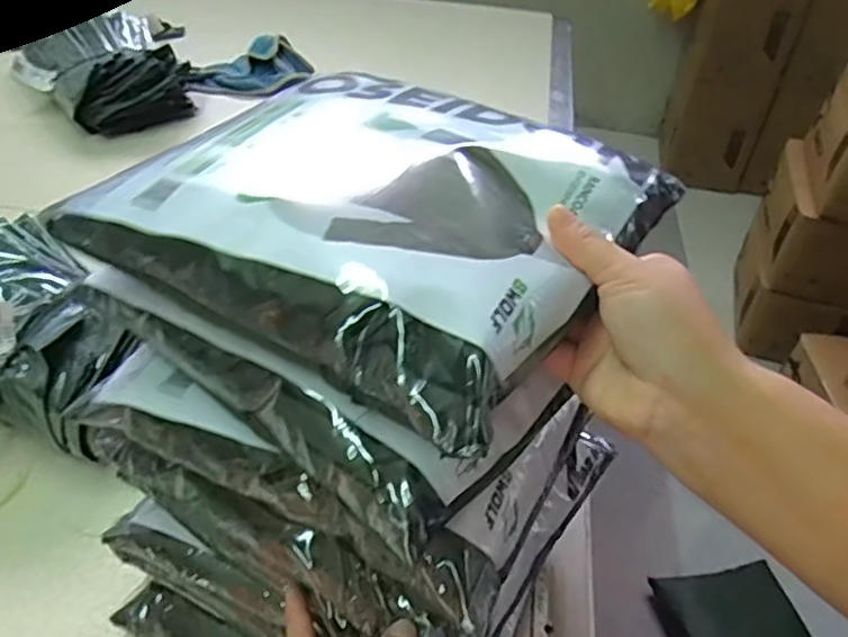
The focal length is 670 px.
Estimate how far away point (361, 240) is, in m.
0.341
